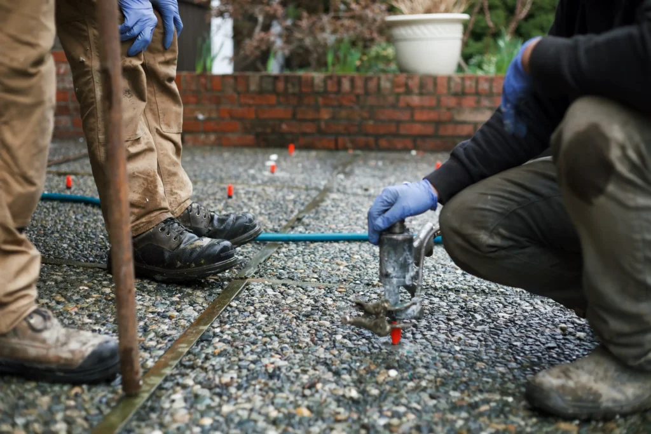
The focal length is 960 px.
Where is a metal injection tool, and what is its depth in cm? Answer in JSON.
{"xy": [398, 278], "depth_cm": 191.7}
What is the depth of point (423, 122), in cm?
450.7
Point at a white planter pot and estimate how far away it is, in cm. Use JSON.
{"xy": [428, 42], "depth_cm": 447.7}
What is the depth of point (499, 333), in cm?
202.0
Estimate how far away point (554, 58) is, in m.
1.656
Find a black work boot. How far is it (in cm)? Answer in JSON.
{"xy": [180, 253], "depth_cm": 218.3}
